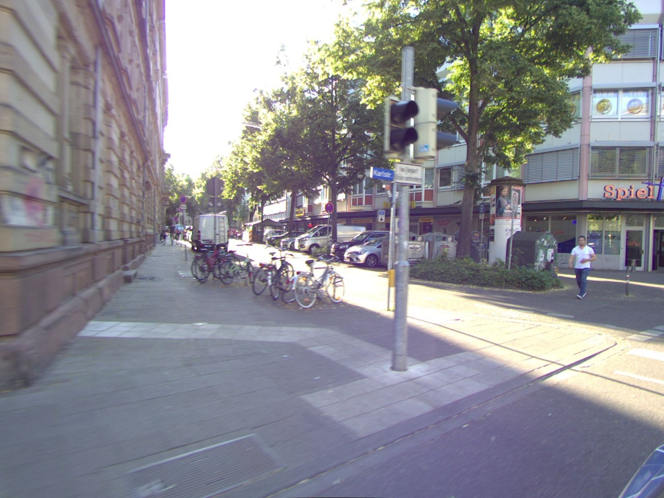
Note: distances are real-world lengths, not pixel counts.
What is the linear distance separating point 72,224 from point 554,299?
1064cm

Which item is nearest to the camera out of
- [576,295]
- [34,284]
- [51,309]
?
[34,284]

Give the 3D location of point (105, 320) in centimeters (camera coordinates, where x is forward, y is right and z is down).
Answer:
(625, -340, 103)

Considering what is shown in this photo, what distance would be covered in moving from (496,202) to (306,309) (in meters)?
13.6

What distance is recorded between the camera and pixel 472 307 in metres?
8.70

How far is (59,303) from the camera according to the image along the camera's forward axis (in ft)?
16.7

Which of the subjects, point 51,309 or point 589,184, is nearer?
point 51,309

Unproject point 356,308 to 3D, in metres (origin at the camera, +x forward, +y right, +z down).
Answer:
(8.09, 0.49, 1.12)

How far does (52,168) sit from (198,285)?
5817 mm

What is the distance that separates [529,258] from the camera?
1535 cm

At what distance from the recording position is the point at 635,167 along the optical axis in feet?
70.5

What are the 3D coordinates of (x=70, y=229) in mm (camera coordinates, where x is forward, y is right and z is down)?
(6581, -4132, -302)

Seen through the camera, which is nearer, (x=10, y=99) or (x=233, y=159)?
(x=10, y=99)

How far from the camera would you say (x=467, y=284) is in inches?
513

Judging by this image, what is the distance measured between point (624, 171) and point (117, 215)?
2402 cm

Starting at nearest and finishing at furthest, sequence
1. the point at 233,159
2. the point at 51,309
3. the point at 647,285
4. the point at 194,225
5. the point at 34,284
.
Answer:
the point at 34,284 → the point at 51,309 → the point at 647,285 → the point at 194,225 → the point at 233,159

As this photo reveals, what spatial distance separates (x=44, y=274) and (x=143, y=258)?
1496 centimetres

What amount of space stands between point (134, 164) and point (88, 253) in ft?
35.1

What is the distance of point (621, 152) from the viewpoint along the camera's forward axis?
70.9 ft

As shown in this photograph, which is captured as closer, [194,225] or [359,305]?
[359,305]

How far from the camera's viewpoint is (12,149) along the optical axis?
3825 millimetres

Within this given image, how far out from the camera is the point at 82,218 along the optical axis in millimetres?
7174

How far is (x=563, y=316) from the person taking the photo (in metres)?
8.09
